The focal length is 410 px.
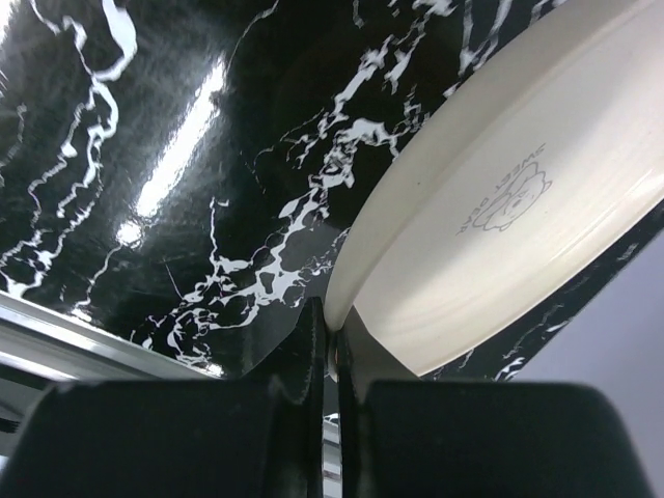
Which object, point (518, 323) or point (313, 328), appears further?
point (518, 323)

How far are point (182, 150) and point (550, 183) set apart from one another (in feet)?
0.62

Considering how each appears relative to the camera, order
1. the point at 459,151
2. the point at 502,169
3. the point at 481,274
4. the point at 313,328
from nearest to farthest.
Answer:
the point at 459,151
the point at 313,328
the point at 502,169
the point at 481,274

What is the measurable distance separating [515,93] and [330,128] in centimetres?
17.7

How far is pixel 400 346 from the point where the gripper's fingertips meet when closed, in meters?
0.06

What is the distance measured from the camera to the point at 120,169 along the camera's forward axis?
230 millimetres

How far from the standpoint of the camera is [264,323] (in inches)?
11.61

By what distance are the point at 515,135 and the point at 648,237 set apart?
0.956 ft

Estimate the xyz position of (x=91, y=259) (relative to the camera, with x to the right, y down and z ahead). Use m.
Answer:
(-0.151, 0.004, 0.249)

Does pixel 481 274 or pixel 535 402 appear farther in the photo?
pixel 481 274

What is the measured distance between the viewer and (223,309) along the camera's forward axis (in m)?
0.28

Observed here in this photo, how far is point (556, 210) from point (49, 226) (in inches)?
10.76

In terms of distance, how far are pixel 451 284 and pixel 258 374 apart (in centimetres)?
13.2

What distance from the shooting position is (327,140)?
0.24 m

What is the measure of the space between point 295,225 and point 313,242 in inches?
0.69

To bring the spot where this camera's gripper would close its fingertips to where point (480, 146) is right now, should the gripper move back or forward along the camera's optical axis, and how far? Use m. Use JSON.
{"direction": "back", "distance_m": 0.070}

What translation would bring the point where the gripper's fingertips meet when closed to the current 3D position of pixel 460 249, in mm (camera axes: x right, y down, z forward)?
(54, -21, 23)

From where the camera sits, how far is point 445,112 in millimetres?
87

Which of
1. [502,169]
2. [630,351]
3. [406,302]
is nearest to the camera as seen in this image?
[502,169]

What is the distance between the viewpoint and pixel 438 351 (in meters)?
0.20

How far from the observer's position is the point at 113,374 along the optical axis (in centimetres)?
28.5

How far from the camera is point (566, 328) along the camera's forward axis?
1.181 ft

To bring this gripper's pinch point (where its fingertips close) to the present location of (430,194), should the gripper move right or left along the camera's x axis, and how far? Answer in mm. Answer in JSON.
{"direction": "right", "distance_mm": 21}

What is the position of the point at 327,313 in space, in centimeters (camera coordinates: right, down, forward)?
(-0.3, 1.7, 11.8)

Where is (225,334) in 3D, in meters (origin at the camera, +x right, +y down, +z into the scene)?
(-0.080, 0.058, 0.292)

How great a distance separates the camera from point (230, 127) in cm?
23.1
